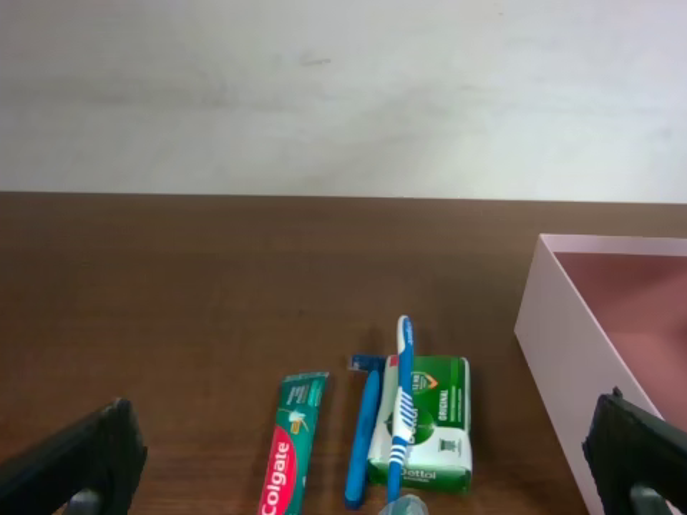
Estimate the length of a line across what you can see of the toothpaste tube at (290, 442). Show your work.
Physical size ~ 2.2 cm
Edge pixels: (272, 439), (310, 446)
Apparent size = sqrt((310 - 272)**2 + (446 - 439)**2) = 39 px
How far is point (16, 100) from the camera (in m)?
0.545
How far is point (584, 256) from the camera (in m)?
0.343
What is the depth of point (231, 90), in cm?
55.0
